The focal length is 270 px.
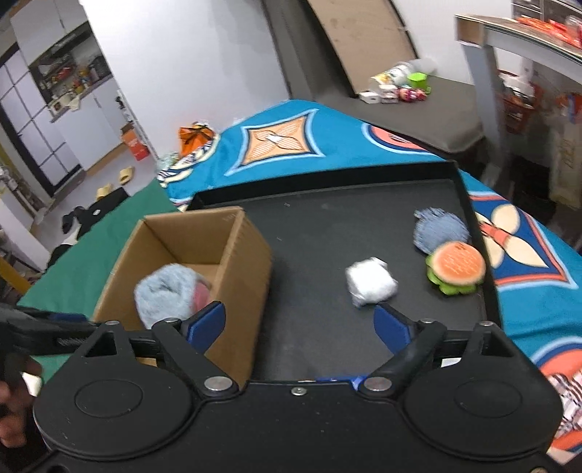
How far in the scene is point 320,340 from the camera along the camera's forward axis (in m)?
0.241

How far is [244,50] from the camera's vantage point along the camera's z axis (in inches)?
45.93

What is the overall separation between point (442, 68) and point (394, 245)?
27.98 inches

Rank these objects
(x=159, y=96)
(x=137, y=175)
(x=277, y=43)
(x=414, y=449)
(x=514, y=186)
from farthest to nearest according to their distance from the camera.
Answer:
(x=137, y=175) > (x=277, y=43) > (x=159, y=96) > (x=514, y=186) > (x=414, y=449)

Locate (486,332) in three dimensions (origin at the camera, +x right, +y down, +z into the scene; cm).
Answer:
(6.5, 3.2, 7.4)

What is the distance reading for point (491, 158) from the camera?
483 mm

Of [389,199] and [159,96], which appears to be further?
[159,96]

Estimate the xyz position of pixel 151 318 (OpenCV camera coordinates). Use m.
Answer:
(-0.142, 0.075, 0.224)

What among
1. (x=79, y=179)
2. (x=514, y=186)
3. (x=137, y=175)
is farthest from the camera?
(x=79, y=179)

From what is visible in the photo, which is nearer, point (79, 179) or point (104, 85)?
point (104, 85)

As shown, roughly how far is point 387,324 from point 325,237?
0.211m

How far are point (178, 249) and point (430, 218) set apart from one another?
0.967 feet

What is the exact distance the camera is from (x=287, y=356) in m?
0.239

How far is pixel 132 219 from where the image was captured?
0.468 meters

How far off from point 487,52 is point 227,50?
132.2cm

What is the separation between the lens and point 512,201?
48.9cm

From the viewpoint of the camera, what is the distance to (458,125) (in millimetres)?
437

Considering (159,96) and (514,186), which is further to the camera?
(159,96)

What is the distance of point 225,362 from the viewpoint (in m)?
0.189

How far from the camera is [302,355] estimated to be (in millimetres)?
235

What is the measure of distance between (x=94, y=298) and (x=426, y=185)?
543mm

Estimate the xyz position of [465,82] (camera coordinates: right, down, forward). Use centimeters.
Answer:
(48.4, -45.9, 58.3)

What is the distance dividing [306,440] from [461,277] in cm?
22.4
